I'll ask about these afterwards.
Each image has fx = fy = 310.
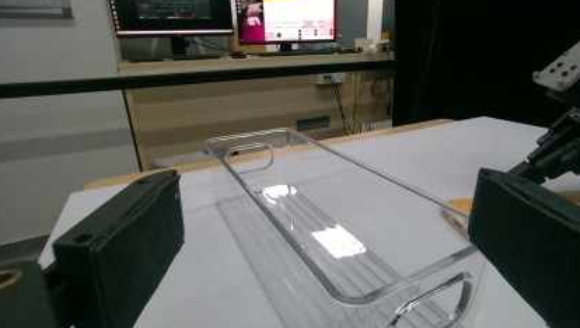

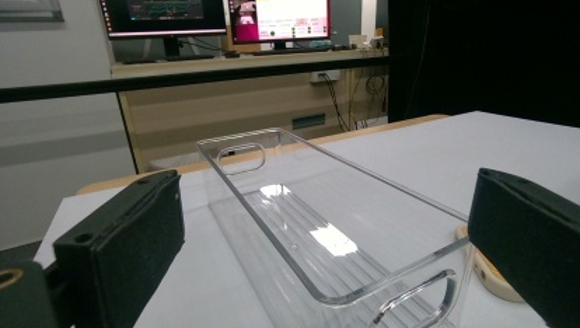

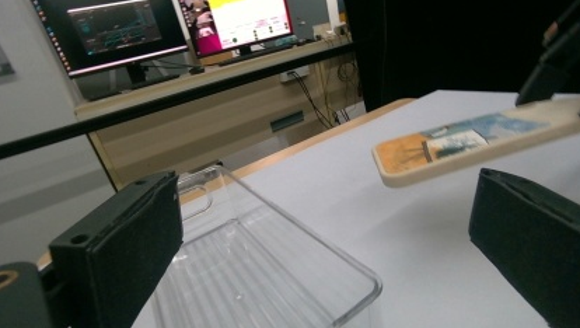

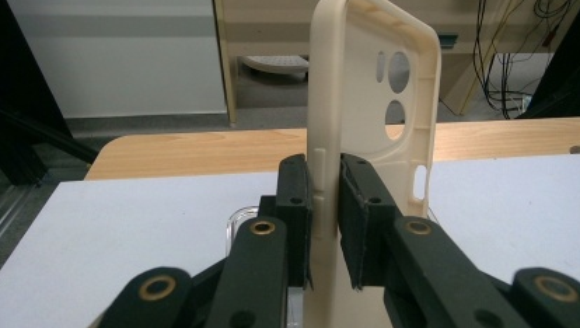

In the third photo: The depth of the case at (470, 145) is 22.2cm.
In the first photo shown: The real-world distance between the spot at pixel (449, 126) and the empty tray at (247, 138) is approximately 47.4cm.
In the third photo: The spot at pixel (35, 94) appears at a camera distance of 110.9cm.
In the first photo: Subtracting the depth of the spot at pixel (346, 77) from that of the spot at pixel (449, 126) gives -107.8cm.
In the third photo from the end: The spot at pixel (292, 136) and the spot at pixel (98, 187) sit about 33.7cm from each other.
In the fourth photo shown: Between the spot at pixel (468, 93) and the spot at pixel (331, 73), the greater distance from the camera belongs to the spot at pixel (468, 93).
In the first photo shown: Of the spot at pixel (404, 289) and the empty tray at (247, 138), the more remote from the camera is the empty tray at (247, 138).
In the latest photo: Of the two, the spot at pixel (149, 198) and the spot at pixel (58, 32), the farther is the spot at pixel (58, 32).
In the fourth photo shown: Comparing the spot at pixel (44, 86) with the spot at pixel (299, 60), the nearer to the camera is the spot at pixel (44, 86).
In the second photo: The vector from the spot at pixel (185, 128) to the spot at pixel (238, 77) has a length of 44.3cm.
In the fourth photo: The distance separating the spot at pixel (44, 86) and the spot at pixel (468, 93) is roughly 178.4cm.
